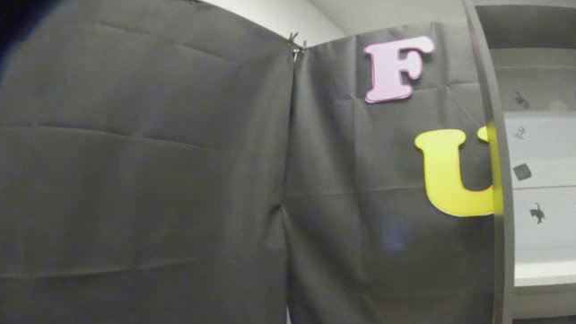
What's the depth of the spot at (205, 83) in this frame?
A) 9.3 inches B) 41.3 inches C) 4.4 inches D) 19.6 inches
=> B
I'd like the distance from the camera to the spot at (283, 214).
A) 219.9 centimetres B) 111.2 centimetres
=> B
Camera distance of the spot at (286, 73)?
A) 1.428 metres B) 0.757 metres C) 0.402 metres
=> A
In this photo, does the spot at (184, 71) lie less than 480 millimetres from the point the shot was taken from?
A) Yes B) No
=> B
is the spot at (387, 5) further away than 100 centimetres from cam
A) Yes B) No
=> A
